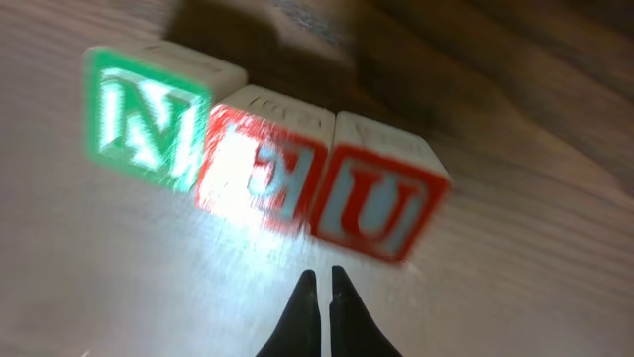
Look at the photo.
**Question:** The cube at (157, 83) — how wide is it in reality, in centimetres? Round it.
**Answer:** About 3 cm.

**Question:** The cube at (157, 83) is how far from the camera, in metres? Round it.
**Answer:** About 0.07 m.

